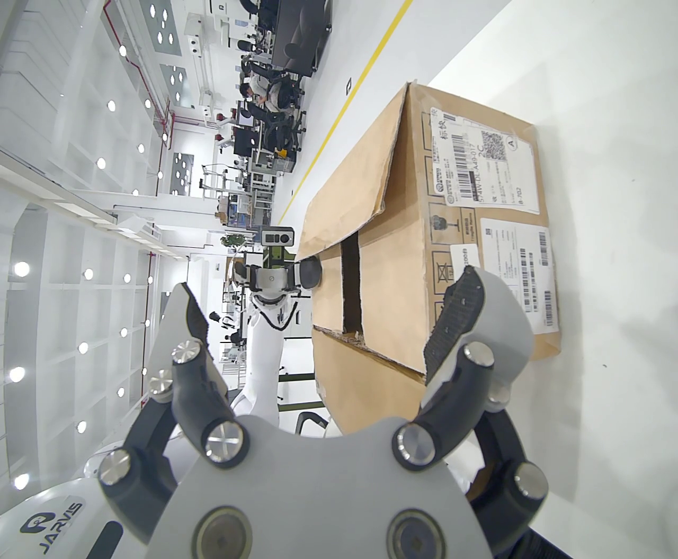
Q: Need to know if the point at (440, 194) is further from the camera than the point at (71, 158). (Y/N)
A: N
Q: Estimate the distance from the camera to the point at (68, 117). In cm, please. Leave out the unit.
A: 360
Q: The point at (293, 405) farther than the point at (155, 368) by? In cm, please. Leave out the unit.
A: 95
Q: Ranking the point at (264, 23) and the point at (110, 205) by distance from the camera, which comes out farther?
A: point at (110, 205)
